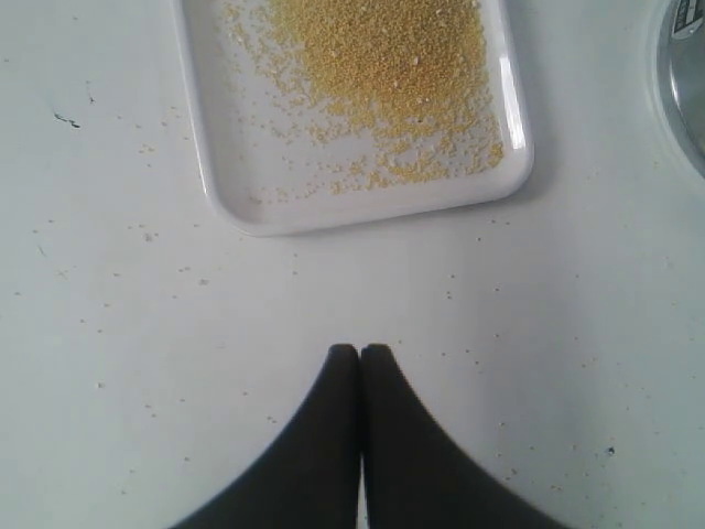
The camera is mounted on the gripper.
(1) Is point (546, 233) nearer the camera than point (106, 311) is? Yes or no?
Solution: no
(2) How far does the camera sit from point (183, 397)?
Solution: 28.5 cm
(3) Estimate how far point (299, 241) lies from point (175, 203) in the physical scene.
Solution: 7.0 cm
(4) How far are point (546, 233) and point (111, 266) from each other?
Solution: 25.0 cm
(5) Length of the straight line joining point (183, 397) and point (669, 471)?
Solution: 29.0 cm
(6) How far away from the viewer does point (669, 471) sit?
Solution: 33.1 cm
